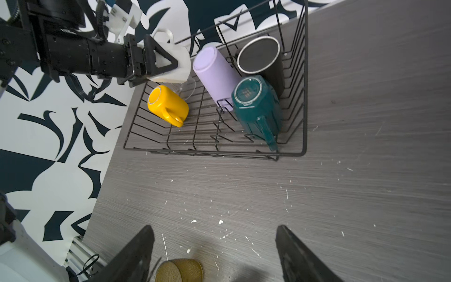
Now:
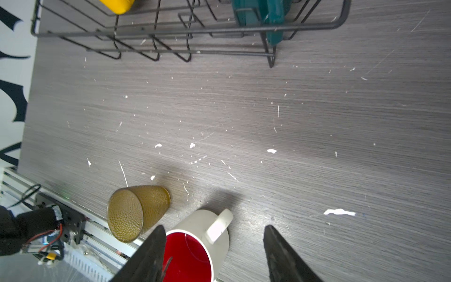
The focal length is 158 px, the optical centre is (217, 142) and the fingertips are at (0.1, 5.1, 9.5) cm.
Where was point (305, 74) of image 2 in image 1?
[302, 165]
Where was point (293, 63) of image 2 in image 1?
[293, 157]
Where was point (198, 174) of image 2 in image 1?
[226, 249]
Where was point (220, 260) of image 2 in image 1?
out of view
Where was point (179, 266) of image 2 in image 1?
out of view
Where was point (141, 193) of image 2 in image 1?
[181, 266]
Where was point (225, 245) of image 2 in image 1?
out of view
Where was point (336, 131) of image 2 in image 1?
[338, 212]
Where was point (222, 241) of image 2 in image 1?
out of view
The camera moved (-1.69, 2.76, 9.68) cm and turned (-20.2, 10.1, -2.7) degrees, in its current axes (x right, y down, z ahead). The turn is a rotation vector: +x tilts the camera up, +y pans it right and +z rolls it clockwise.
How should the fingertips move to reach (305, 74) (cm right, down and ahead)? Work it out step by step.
Match in image 1: (302, 165)
Lens distortion: small, but non-square pixels can throw off triangulation
Estimated depth ≈ 23.0 cm
Right of the camera ≈ 12.8 cm
Down from the camera ≈ -9.2 cm
From the fingertips = (right, down, depth) - fingertips = (12.8, -9.2, 23.0) - (0.1, 5.1, 9.5) = (12.7, -14.3, 13.5) cm
Would closing now pinch that exact spot? no
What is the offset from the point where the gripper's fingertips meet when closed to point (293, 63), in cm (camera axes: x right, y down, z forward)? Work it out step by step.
Match in image 1: (293, 157)
Lens distortion: small, but non-square pixels can throw off triangulation
Estimated depth ≈ 23.6 cm
Right of the camera ≈ 11.5 cm
Down from the camera ≈ -11.0 cm
From the fingertips = (right, down, depth) - fingertips = (11.5, -11.0, 23.6) - (0.1, 5.1, 9.5) = (11.4, -16.1, 14.1) cm
Would closing now pinch that exact spot? no
